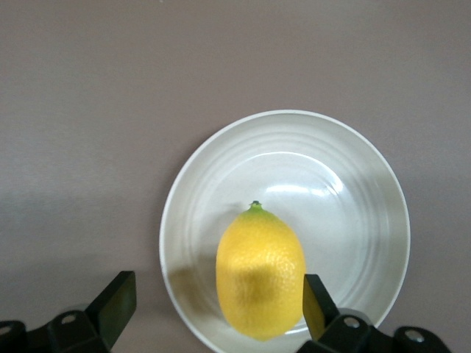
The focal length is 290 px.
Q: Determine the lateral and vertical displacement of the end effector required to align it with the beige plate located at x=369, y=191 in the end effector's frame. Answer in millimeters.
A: Shift 121mm right and 45mm up.
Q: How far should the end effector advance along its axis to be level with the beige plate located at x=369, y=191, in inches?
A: Close to 3in.
